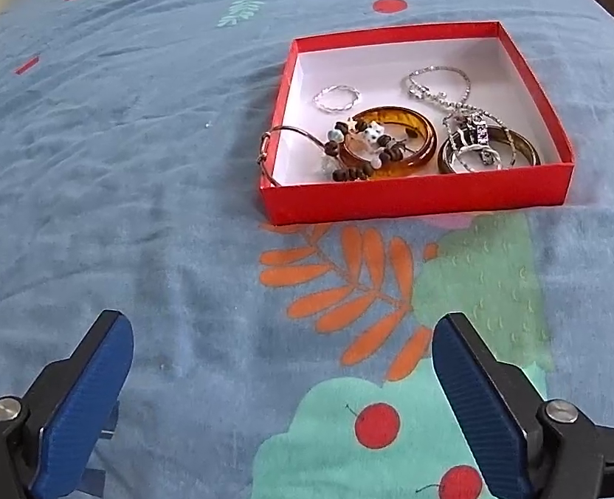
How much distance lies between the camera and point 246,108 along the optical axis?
0.389 metres

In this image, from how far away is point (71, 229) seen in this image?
1.088 feet

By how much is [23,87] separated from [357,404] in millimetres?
598

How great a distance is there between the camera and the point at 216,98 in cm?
41.0

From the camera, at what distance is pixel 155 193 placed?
337 millimetres

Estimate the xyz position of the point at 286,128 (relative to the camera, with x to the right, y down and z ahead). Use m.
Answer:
(-0.015, -0.089, 0.328)

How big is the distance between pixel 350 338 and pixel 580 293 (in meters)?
0.135

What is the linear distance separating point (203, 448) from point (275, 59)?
1.233 feet

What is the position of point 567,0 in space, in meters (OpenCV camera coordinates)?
(0.366, -0.326, 0.480)

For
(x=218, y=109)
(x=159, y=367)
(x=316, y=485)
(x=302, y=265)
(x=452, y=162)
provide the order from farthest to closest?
(x=218, y=109), (x=452, y=162), (x=302, y=265), (x=159, y=367), (x=316, y=485)

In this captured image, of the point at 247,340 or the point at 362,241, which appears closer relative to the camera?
the point at 247,340

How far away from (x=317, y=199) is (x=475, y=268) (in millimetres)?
107

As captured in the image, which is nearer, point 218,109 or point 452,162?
point 452,162

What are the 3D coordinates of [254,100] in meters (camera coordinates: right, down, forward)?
(-0.048, -0.136, 0.398)

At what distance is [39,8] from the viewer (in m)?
0.840

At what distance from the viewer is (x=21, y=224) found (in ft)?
1.161

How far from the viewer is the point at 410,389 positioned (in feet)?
0.723

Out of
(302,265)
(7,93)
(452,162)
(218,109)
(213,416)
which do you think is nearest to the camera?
(213,416)

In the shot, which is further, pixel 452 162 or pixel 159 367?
pixel 452 162

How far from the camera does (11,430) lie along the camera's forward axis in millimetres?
65

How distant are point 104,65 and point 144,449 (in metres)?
0.480

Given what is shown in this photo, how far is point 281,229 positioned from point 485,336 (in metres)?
0.147

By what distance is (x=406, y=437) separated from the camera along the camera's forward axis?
8.04 inches
